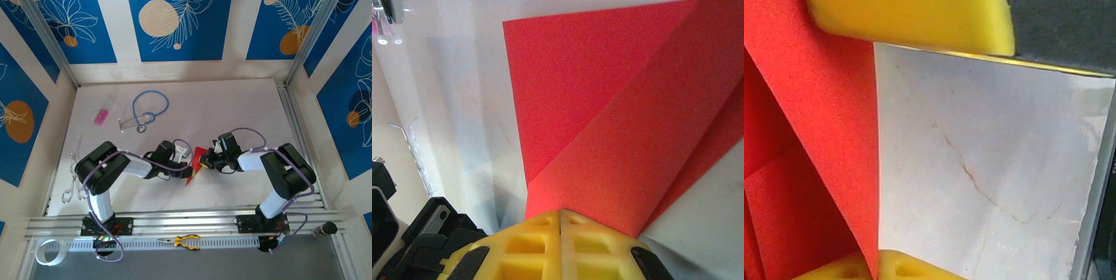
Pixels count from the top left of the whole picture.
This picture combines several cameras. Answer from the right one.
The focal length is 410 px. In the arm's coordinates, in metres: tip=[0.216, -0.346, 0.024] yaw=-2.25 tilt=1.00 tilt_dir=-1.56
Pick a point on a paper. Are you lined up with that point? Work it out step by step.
Paper: pixel (803, 45)
Spot straight below the gripper: (846, 266)
Error right in the picture ≈ -0.022 m
Error up in the picture ≈ 0.048 m
Picture right, in the arm's axes = (cos(yaw), sin(yaw)) = (cos(-2.25), sin(-2.25)) = (-0.628, -0.778)
Picture up, in the arm's axes = (-sin(yaw), cos(yaw)) = (0.778, -0.628)
Move = error right · picture right + error up · picture up = -0.022 · (-0.628, -0.778) + 0.048 · (0.778, -0.628) = (0.051, -0.013) m
Target = tip + move = (0.216, -0.346) + (0.051, -0.013) = (0.267, -0.359) m
Distance to move = √(0.051² + (-0.013)²) = 0.053 m
Lined up (within 0.02 m)? 0.053 ≥ 0.02, so no
